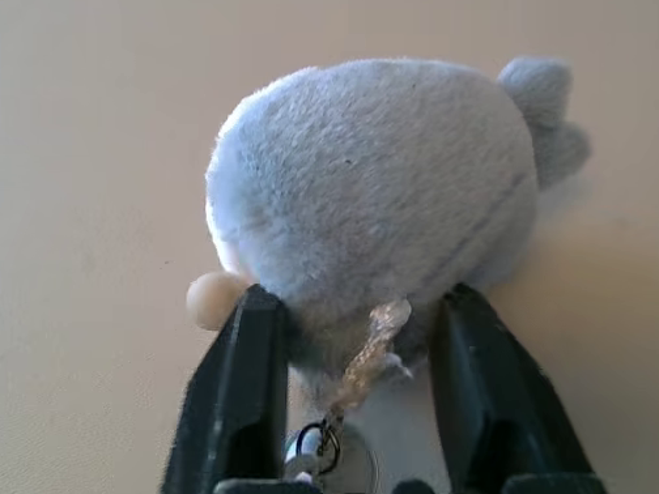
I want to know how far the grey plush toy near x=369, y=186 is from the camera. Give it in millimetres. -> About 103 mm
How far off is the spot at pixel x=381, y=199 from whoever took this picture? Give it in millimetres. -> About 102 mm
Compute the depth of the spot at pixel x=326, y=197 in camera coordinates. Give it in millimetres. -> About 104 mm
If you measured from the camera, would the spot at pixel x=500, y=405 or the spot at pixel x=253, y=130 be closer? -> The spot at pixel x=500, y=405
How far is the spot at pixel x=302, y=324 from where the picture was taken? Give it in millimetres. -> About 106 mm
Compute the depth of the spot at pixel x=369, y=363 in camera coordinates. Give it in millimetres. -> About 103 mm
The spot at pixel x=500, y=405 and the grey plush toy near x=369, y=186: distance? Give it in millimetres. -> About 48 mm
